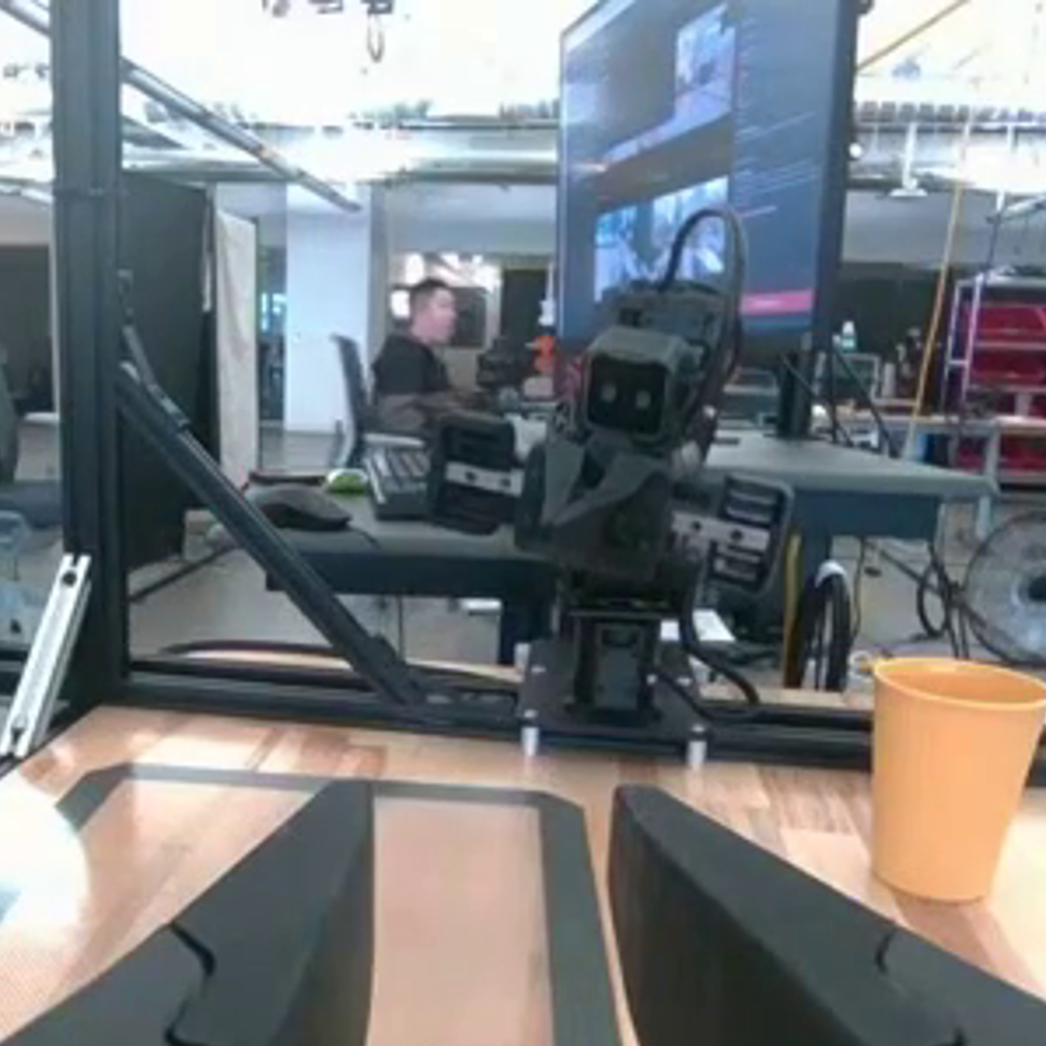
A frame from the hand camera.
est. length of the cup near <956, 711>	118 mm
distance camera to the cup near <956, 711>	524 mm
